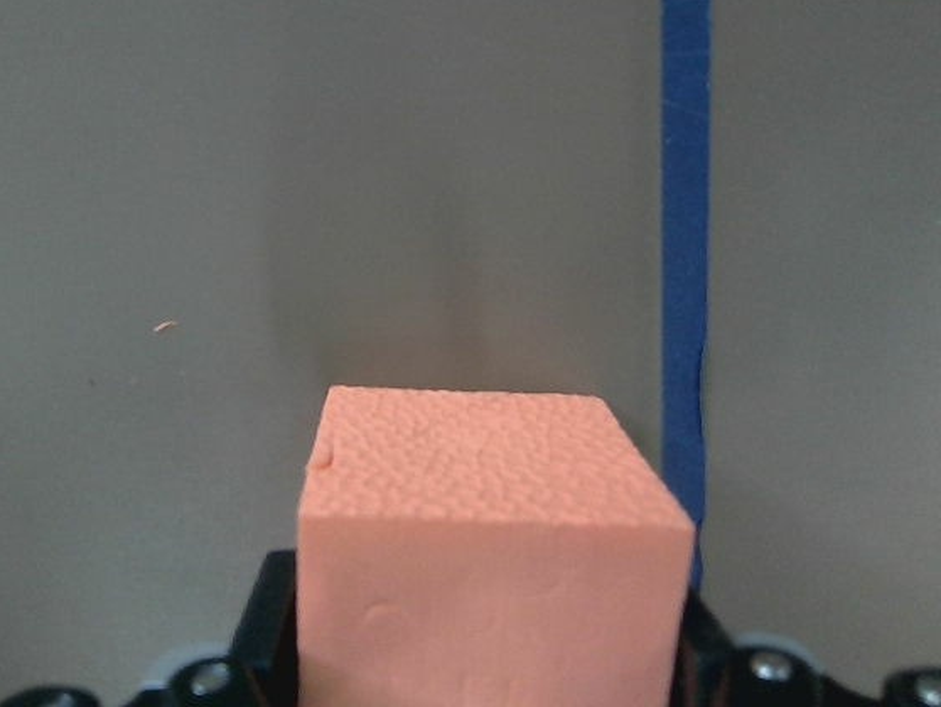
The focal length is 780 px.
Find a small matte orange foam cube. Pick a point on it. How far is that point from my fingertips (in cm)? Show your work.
Where the fingertips would meet: at (463, 586), depth ~ 16.0 cm
Small matte orange foam cube: at (493, 545), depth ~ 11.2 cm
Ahead = object depth - fingertip depth = 11.2 - 16.0 = -4.8 cm
Right of the fingertips ~ 0.1 cm
Down from the fingertips ~ -2.3 cm
Straight-line distance = sqrt(ahead**2 + right**2 + down**2) = sqrt((-4.8)**2 + 0.1**2 + (-2.3)**2) = 5.3 cm
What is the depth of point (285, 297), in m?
0.166
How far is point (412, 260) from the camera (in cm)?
16.4
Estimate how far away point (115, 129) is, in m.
0.158
